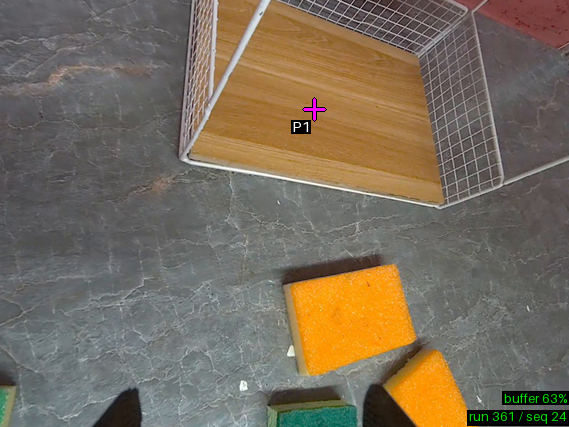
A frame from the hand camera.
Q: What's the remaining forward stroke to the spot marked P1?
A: 30.1 centimetres
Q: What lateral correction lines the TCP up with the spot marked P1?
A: 6.8 centimetres to the right
